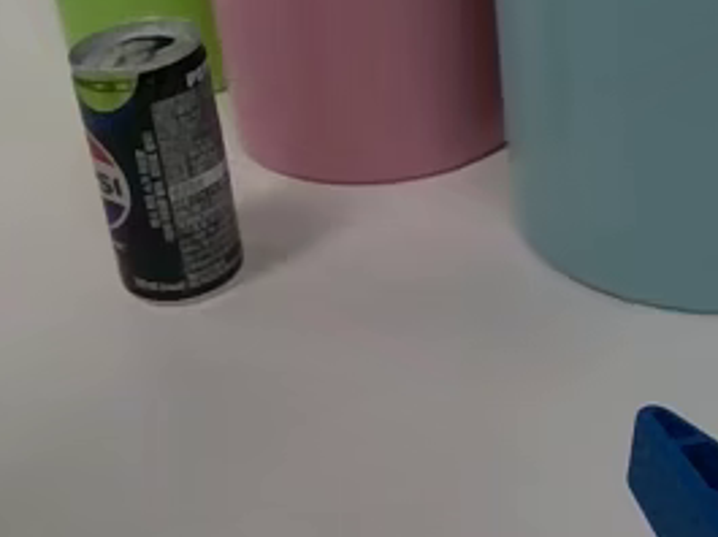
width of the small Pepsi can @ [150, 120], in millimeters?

50

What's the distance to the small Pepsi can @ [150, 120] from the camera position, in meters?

0.391

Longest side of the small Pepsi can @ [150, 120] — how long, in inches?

4.3

